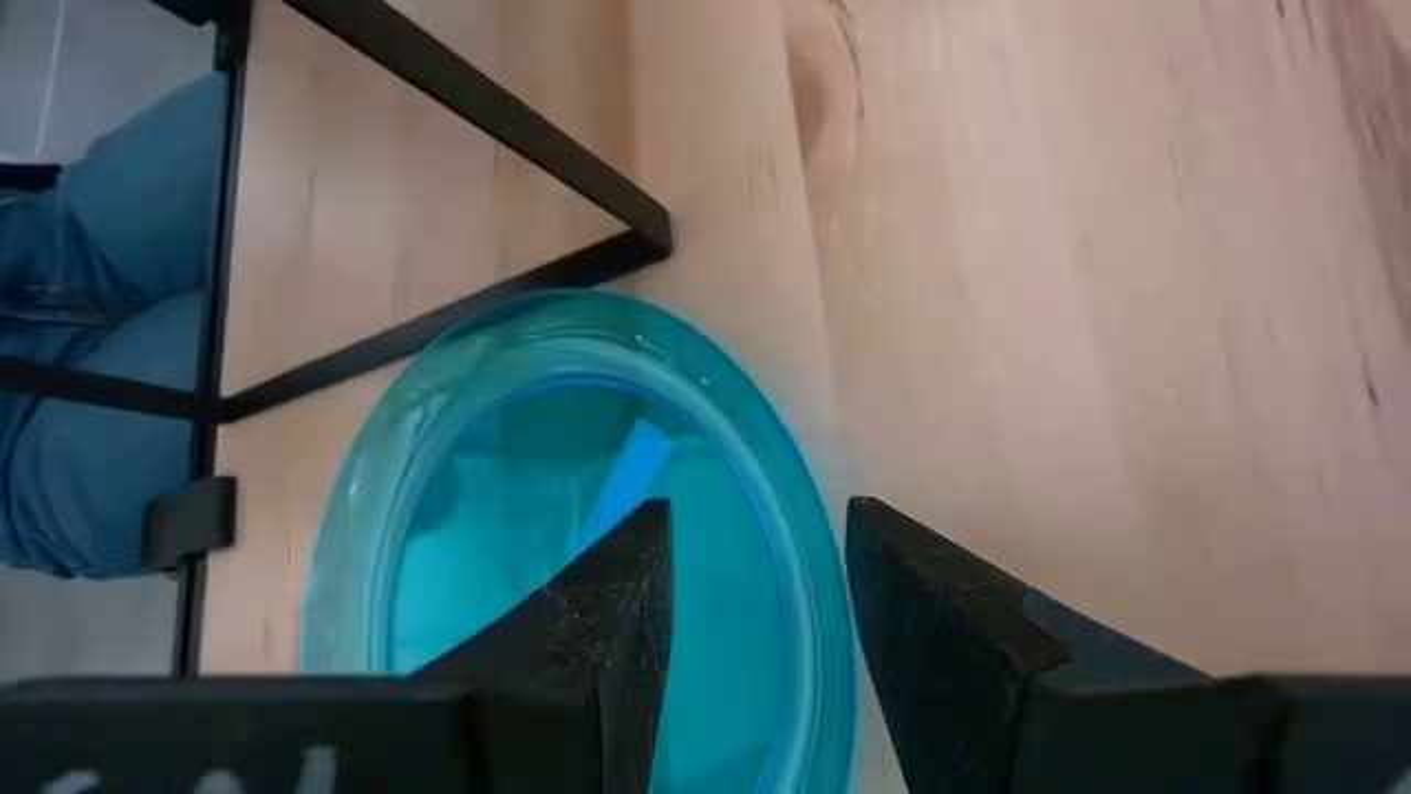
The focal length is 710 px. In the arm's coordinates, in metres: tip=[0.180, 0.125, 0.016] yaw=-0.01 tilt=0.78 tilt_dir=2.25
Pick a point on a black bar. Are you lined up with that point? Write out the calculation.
Black bar: pixel (503, 115)
Where the gripper would land, going straight down: (847, 529)
Gap right in the image ≈ -0.044 m
Gap up in the image ≈ 0.075 m
Image right, in the arm's axes = (cos(yaw), sin(yaw)) = (cos(-0.01), sin(-0.01)) = (1.000, -0.010)
Image up, in the arm's axes = (-sin(yaw), cos(yaw)) = (0.010, 1.000)
Move = gap right * image right + gap up * image up = -0.044 * (1.000, -0.010) + 0.075 * (0.010, 1.000) = (-0.043, 0.075) m
Goal = tip + move = (0.180, 0.125) + (-0.043, 0.075) = (0.137, 0.200) m
Length of the move = sqrt((-0.043)^2 + 0.075^2) = 0.086 m
Lined up (within 0.02 m)? 0.086 >= 0.02, so no
